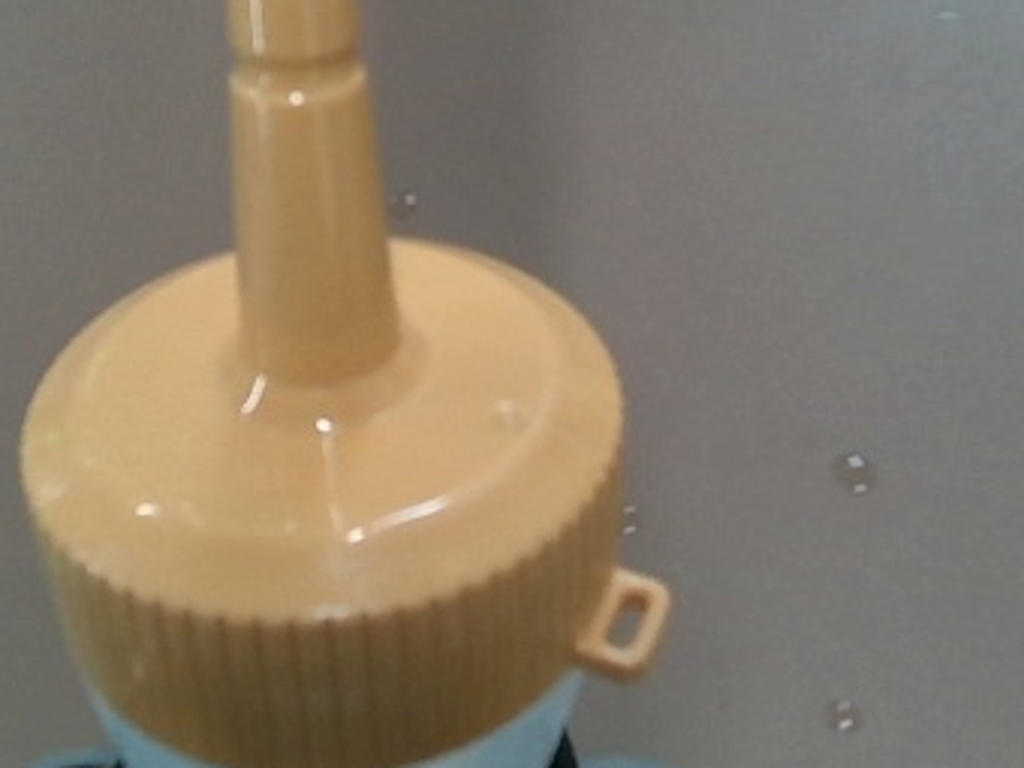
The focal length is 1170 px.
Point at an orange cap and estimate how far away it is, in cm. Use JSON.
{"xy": [320, 465], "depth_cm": 8.9}
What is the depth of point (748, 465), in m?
0.340
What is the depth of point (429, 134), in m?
0.364
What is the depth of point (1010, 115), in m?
0.322
